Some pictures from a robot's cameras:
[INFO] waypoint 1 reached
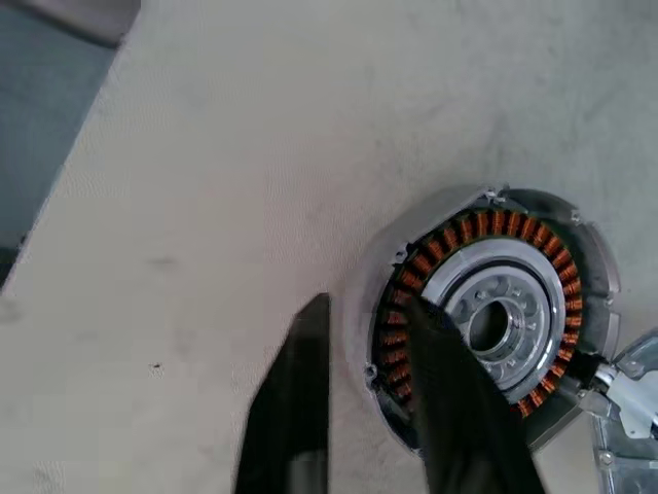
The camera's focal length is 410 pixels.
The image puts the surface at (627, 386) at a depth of 120 millimetres.
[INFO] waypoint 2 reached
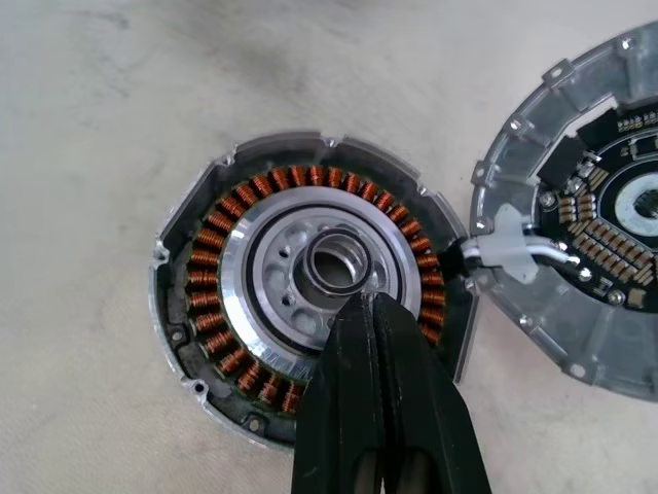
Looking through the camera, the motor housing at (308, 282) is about 111 millimetres away.
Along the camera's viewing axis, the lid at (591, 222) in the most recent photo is 104 millimetres out.
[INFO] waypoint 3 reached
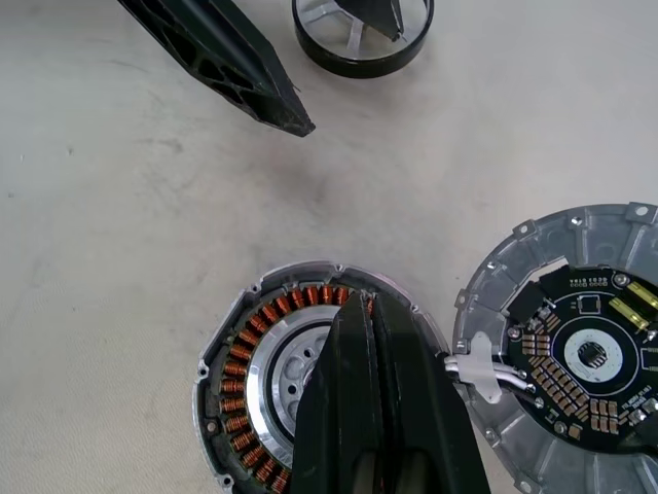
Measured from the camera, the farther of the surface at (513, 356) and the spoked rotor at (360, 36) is the spoked rotor at (360, 36).
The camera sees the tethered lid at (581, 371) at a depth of 119 millimetres.
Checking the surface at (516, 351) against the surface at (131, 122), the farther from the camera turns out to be the surface at (131, 122).
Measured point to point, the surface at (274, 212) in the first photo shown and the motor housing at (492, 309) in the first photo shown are 71 millimetres apart.
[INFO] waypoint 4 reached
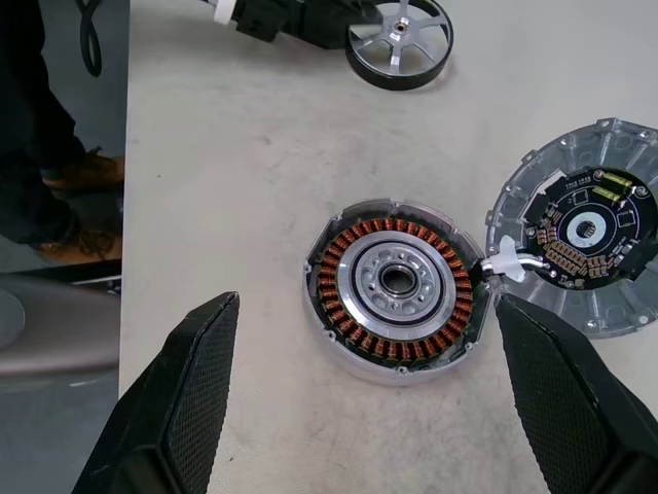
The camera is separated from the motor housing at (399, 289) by 195 millimetres.
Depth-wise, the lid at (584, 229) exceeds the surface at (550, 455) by 86 millimetres.
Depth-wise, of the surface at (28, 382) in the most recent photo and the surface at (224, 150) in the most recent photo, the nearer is the surface at (224, 150) in the most recent photo.
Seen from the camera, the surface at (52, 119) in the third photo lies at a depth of 180 millimetres.
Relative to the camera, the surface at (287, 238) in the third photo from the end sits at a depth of 113 millimetres.
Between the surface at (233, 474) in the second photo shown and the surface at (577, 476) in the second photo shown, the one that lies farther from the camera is the surface at (577, 476) in the second photo shown.
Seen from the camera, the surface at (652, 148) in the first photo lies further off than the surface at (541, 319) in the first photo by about 39 millimetres.
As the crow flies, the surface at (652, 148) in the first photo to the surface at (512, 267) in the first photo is 97 millimetres.
